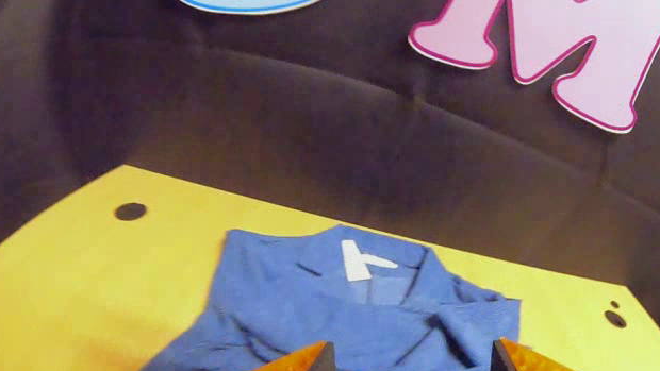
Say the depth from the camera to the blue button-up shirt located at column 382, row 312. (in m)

It's 0.370m away.

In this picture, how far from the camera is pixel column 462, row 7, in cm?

The depth is 34.8cm.

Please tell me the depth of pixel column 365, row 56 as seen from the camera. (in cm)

About 40.9cm.

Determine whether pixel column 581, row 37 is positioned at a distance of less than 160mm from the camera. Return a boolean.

false

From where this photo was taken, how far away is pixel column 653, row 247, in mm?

Roughly 456mm.

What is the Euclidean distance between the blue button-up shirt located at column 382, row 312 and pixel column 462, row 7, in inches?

Estimated: 17.2in.

